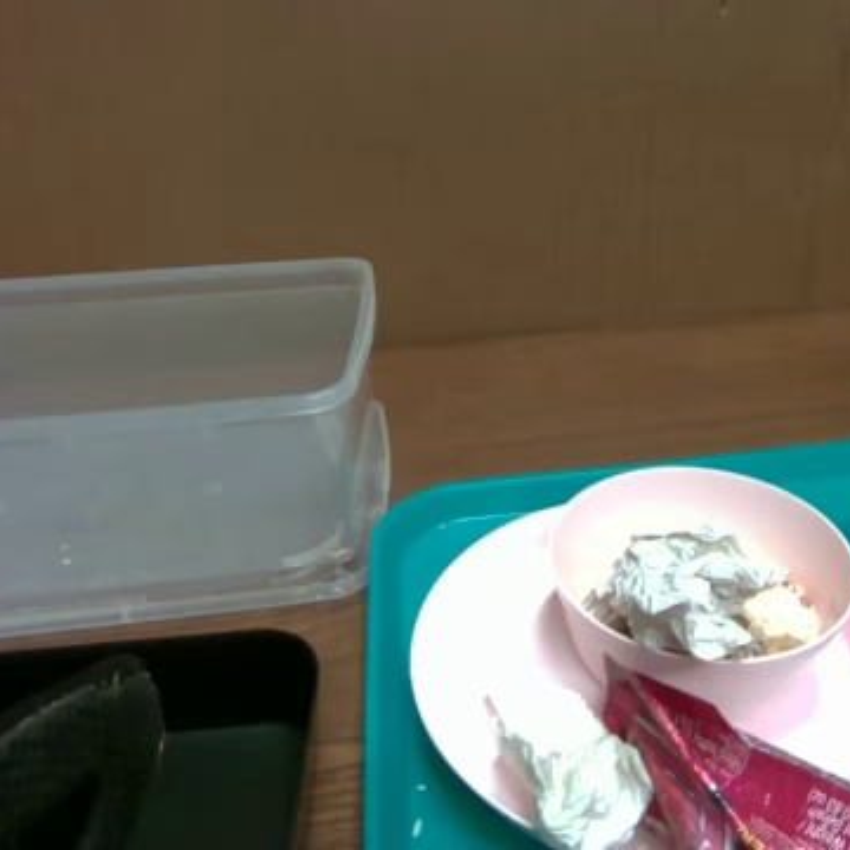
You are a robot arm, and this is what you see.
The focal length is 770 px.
<question>Check the wrist cam and decide if the hand goes up or down to aim at the teal tray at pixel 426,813.</question>
<answer>down</answer>
<question>How far sideways must you move the gripper to be aligned with the red wrapper? Report lengths in millimetres.</question>
<answer>right 66 mm</answer>
<question>Quick one: depth of the teal tray? Report lengths in millimetres.</question>
<answer>~265 mm</answer>
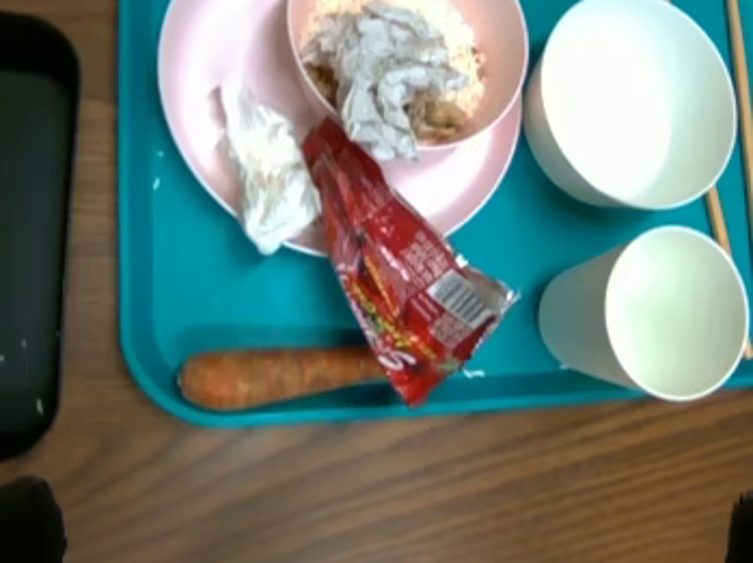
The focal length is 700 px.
<question>Check the wrist cam and decide if the hand goes up or down to aim at the plate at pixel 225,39.</question>
<answer>up</answer>
<question>How far sideways must you move the gripper to be aligned with the plate? Report lengths in millimetres.</question>
<answer>left 86 mm</answer>
<question>Quick one: depth of the red wrapper? Report lengths in millimetres.</question>
<answer>~313 mm</answer>
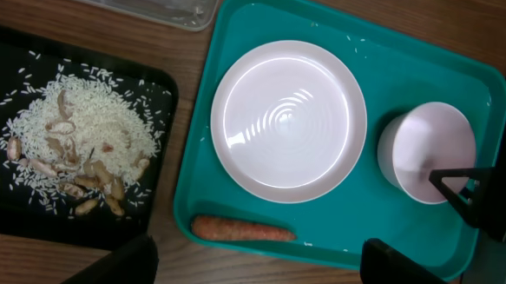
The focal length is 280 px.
<question>How far sideways must you move the gripper to be aligned with the white bowl at pixel 426,140? Report lengths in millimetres.</question>
<answer>right 222 mm</answer>
<question>Quick one: depth of the white bowl at pixel 426,140? Report lengths in millimetres.</question>
<answer>~375 mm</answer>
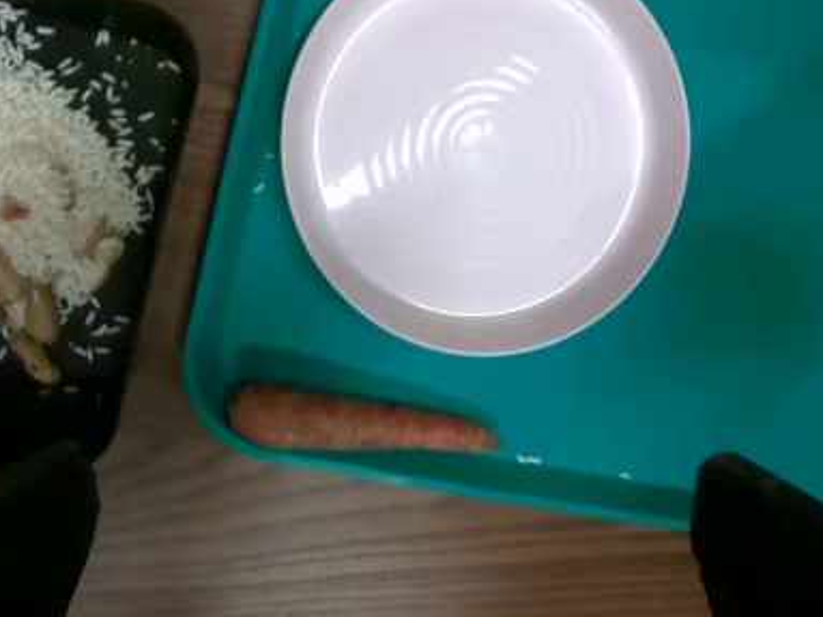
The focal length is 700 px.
<question>How far sideways must you move the gripper to be aligned with the white bowl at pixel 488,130? Report lengths in millimetres.</question>
<answer>right 42 mm</answer>
<question>Quick one: depth of the white bowl? Report lengths in millimetres.</question>
<answer>~325 mm</answer>
